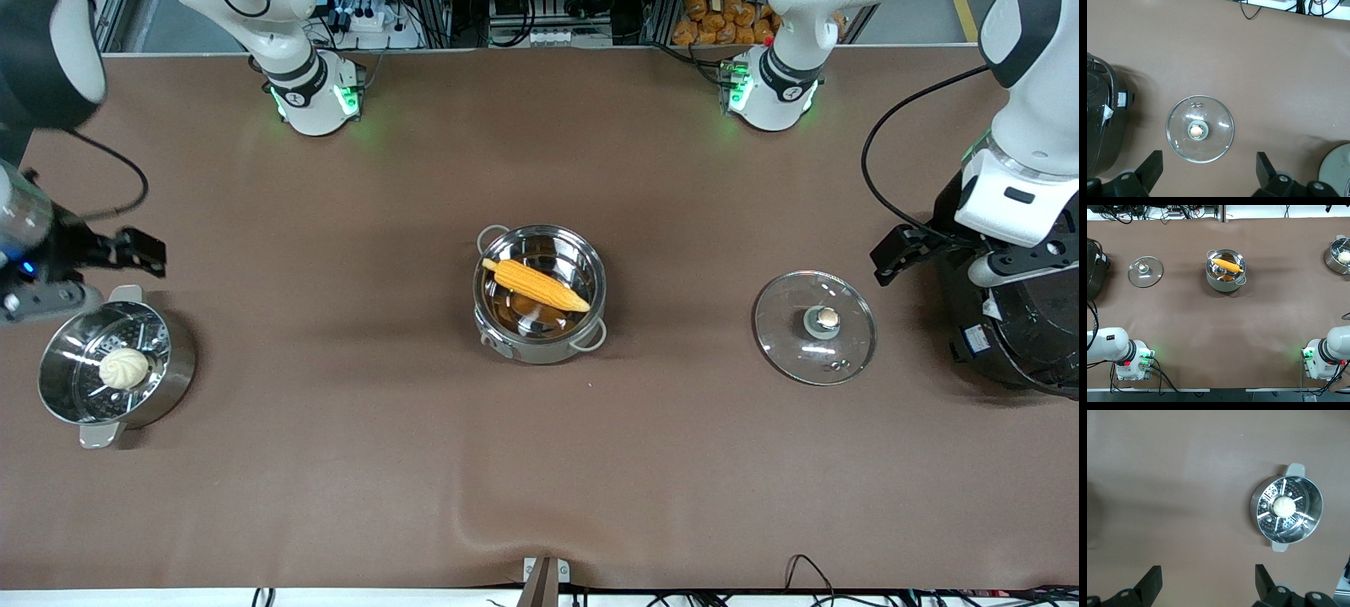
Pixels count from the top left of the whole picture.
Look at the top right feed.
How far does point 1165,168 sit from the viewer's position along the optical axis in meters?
0.57

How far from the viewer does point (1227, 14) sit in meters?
0.57

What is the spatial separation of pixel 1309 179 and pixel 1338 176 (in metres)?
0.12

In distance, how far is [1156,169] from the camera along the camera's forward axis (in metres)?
0.14

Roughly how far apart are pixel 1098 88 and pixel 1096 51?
264 mm

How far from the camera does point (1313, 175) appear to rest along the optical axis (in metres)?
0.55

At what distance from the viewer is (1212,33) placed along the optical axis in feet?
1.89

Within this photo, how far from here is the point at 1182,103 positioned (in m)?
0.57

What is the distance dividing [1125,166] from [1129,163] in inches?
0.80

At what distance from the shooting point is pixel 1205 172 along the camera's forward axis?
56.7cm

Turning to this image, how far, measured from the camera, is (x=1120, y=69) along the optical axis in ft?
1.93

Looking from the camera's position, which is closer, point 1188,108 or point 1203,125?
point 1203,125

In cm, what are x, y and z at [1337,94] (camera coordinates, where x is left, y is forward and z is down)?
(-41.0, 54.9, -2.1)

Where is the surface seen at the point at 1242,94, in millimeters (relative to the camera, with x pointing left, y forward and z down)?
(-81, 566, -22)

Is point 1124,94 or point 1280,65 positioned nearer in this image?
point 1124,94

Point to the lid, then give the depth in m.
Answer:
(1214, 140), 0.568 m

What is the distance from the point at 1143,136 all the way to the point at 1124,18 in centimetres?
45.1

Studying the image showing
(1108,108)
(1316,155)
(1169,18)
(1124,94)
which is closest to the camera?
(1108,108)
